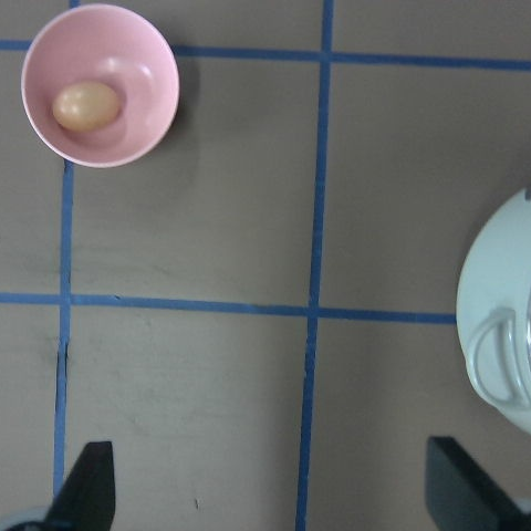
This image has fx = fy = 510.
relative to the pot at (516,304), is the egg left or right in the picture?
left
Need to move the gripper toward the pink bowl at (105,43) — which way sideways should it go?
left
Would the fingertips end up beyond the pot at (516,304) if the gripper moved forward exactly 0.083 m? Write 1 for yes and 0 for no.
0
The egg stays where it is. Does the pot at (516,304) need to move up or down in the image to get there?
up
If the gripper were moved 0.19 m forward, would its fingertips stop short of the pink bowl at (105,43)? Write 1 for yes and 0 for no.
1
